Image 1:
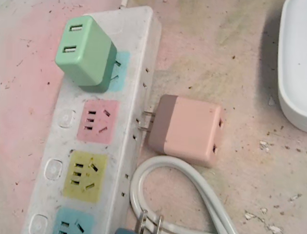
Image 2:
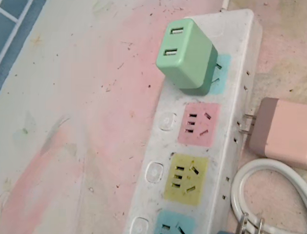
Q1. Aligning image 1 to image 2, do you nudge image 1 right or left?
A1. right

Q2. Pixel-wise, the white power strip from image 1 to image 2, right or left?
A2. right

